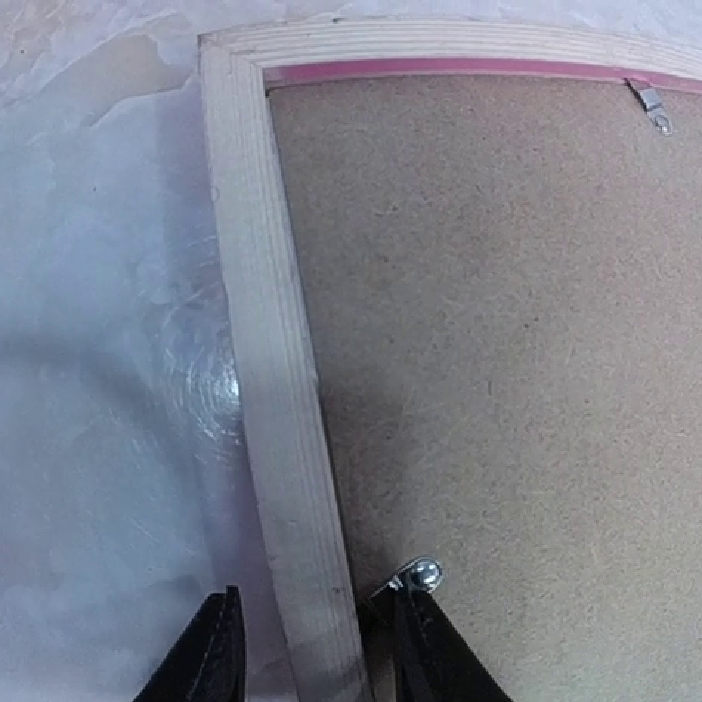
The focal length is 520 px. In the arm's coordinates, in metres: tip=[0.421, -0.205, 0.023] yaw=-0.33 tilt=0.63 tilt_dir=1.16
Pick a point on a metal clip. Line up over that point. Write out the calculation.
Metal clip: at (645, 92)
Where the gripper would land: (316, 614)
Offset right in the picture: about 0.098 m
Offset up in the picture: about 0.128 m
Picture right, in the arm's axes = (cos(yaw), sin(yaw)) = (cos(-0.33), sin(-0.33)) = (0.946, -0.324)
Picture up, in the arm's axes = (-sin(yaw), cos(yaw)) = (0.324, 0.946)
Move = offset right * picture right + offset up * picture up = 0.098 * (0.946, -0.324) + 0.128 * (0.324, 0.946) = (0.134, 0.089) m
New position = tip + move = (0.421, -0.205) + (0.134, 0.089) = (0.555, -0.116) m
Length of the move = sqrt(0.134^2 + 0.089^2) = 0.161 m
Already lined up (within 0.02 m)? 0.161 >= 0.02, so no
